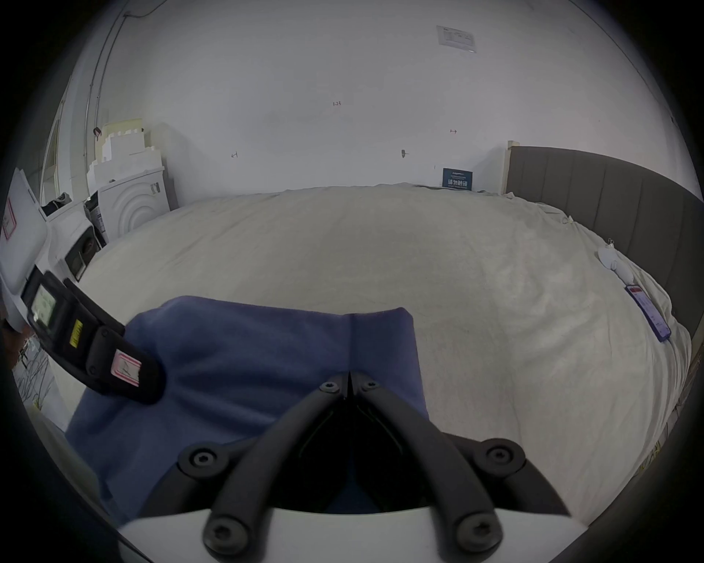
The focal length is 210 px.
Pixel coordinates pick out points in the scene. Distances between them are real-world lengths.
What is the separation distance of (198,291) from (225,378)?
6.07 inches

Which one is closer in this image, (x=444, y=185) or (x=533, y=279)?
(x=533, y=279)

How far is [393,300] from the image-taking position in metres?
0.203

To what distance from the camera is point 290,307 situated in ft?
0.648

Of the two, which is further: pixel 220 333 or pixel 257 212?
pixel 257 212

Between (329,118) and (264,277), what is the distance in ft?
3.461

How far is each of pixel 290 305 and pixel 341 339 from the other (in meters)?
0.084

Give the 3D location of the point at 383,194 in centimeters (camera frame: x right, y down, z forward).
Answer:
(10.5, -29.4, 65.6)

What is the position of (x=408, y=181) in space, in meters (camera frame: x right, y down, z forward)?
(0.302, -0.541, 1.014)

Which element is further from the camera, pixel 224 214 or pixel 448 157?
pixel 448 157

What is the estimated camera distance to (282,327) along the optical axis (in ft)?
0.473

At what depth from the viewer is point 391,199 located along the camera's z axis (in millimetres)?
565

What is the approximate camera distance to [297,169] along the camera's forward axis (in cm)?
102.7

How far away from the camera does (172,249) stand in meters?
0.348

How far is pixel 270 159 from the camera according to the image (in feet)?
3.278

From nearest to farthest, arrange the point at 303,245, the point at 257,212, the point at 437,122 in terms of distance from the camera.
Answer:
1. the point at 303,245
2. the point at 257,212
3. the point at 437,122

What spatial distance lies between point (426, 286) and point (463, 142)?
3.647 feet

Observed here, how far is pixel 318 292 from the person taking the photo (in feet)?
0.711

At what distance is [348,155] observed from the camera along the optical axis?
97.2 cm

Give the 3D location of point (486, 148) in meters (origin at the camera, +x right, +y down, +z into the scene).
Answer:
(0.741, -0.739, 0.842)

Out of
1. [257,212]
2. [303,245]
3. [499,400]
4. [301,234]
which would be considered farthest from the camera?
[257,212]

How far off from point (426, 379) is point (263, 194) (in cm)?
107.9

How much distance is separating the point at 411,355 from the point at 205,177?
158.6 cm
